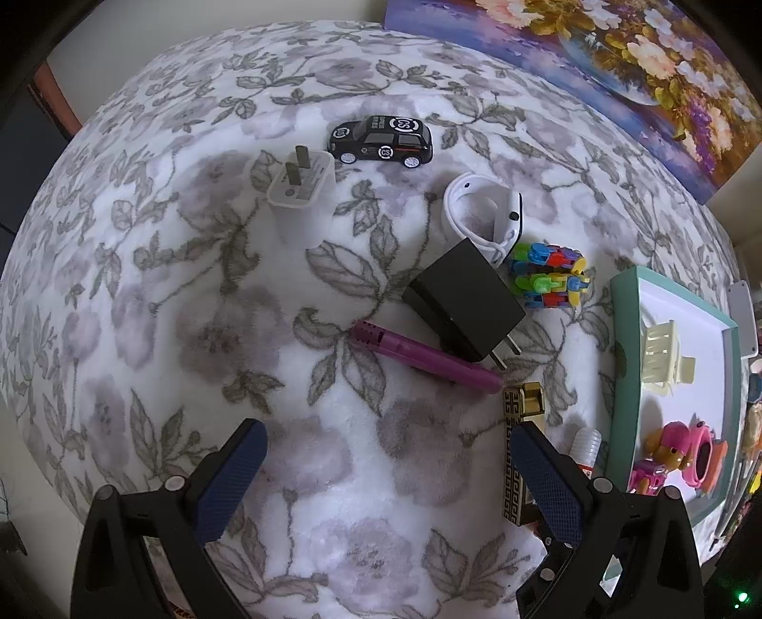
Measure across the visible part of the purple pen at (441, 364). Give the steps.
Real size ≈ 8.2 cm
Endpoints: (349, 329), (501, 387)
Size in pixels = sqrt((501 - 349)^2 + (387 - 329)^2) = 163 px
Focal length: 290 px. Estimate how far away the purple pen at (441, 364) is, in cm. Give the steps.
Depth = focal length * real size / size in pixels = 290 * 8.2 / 163 = 14.6 cm
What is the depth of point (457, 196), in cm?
17.1
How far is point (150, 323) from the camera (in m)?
0.144
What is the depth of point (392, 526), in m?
0.135
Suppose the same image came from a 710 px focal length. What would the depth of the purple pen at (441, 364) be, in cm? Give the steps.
Depth = focal length * real size / size in pixels = 710 * 8.2 / 163 = 35.7 cm
